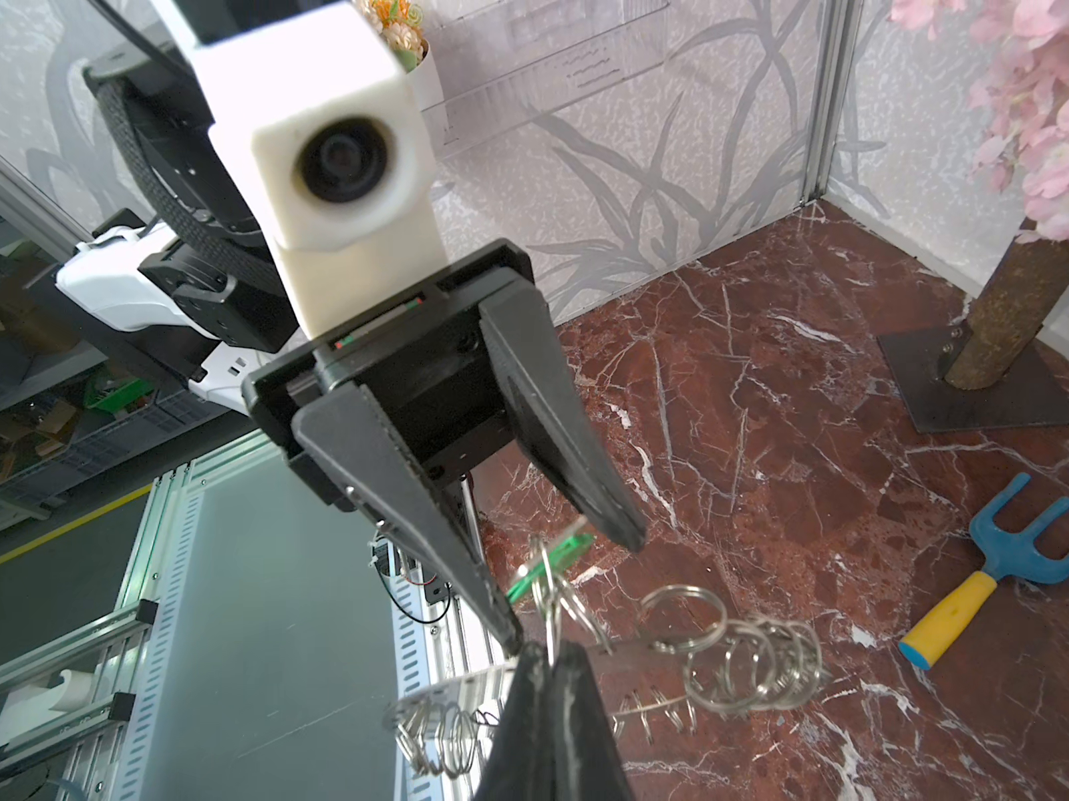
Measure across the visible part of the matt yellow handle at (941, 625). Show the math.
Real size ≈ 10.6 cm
Endpoints: (910, 660), (988, 575)
Size in the image = sqrt((988 - 910)^2 + (660 - 575)^2) = 115 px
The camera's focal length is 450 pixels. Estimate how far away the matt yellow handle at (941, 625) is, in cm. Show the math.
Distance = focal length * real size / size in the image = 450 * 10.6 / 115 = 41.5 cm
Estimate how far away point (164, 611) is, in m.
0.676
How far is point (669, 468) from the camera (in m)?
0.573
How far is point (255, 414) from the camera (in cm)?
14.5
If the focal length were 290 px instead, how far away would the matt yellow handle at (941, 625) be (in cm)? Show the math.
Distance = focal length * real size / size in the image = 290 * 10.6 / 115 = 26.7 cm
